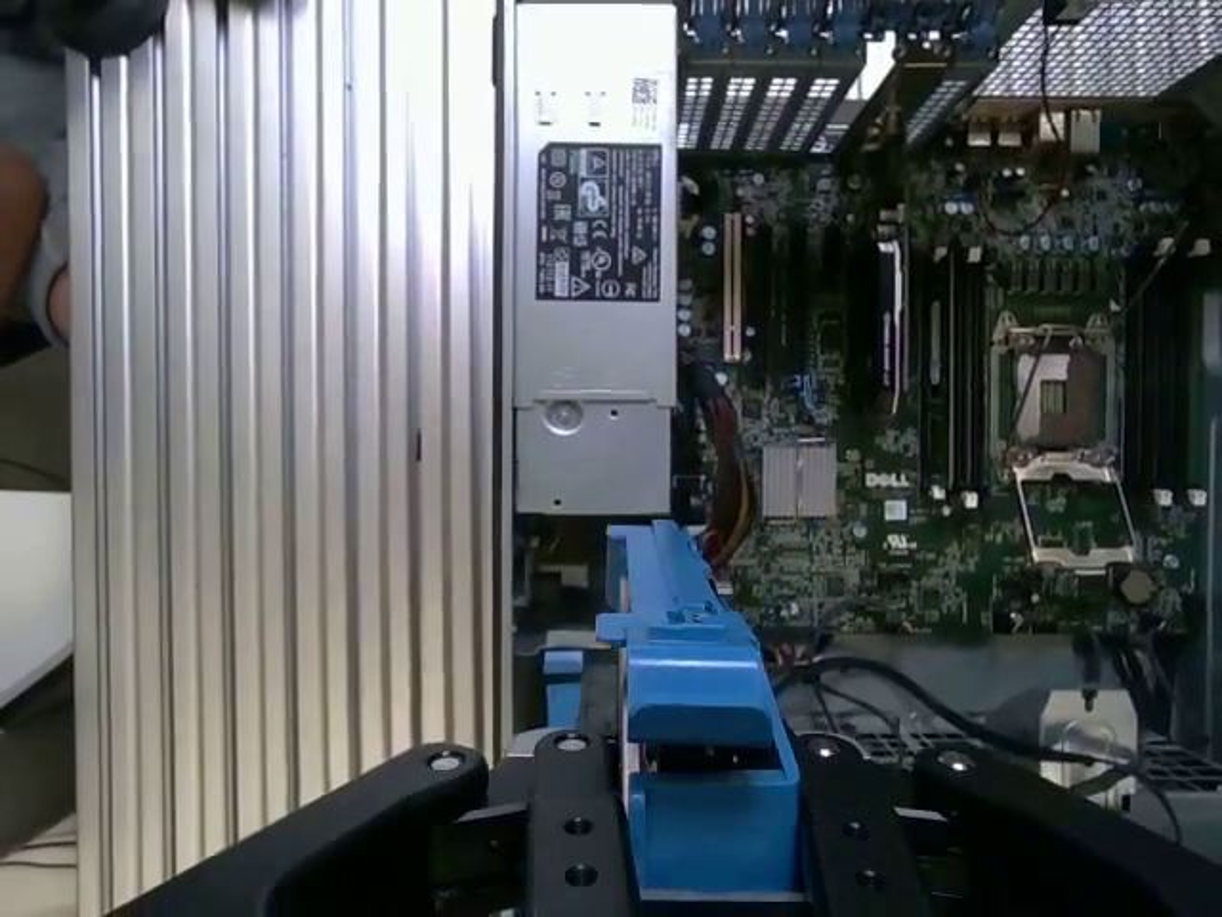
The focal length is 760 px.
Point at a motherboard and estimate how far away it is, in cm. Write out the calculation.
Position in the image: (951, 352)
Endpoints: (933, 160), (948, 634)
Size in the image = √((948 - 933)² + (634 - 160)²) = 474 px
Actual size ≈ 29.0 cm
Depth = focal length × actual size / size in the image = 760 × 29.0 / 474 = 46.5 cm
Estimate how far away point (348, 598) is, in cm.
49.7
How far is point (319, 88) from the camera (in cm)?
48.7
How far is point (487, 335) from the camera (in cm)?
49.4
